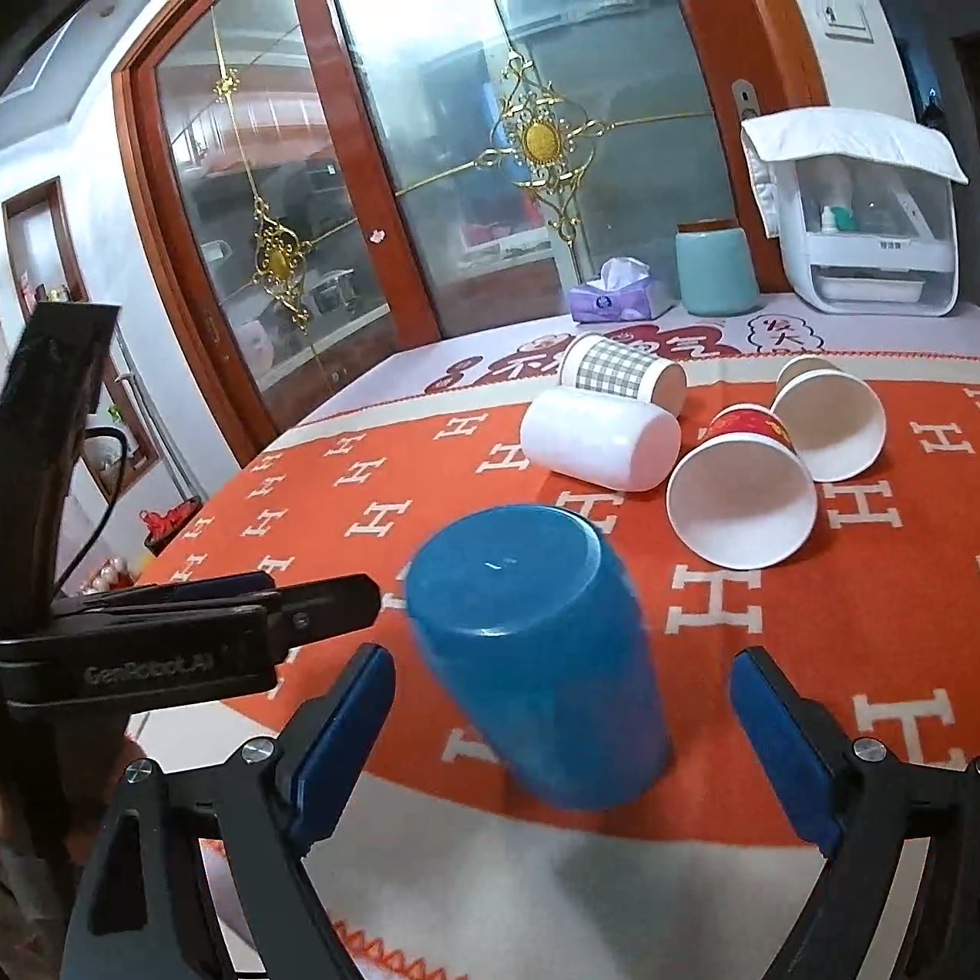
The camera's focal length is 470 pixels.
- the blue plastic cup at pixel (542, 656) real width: 2.3 inches
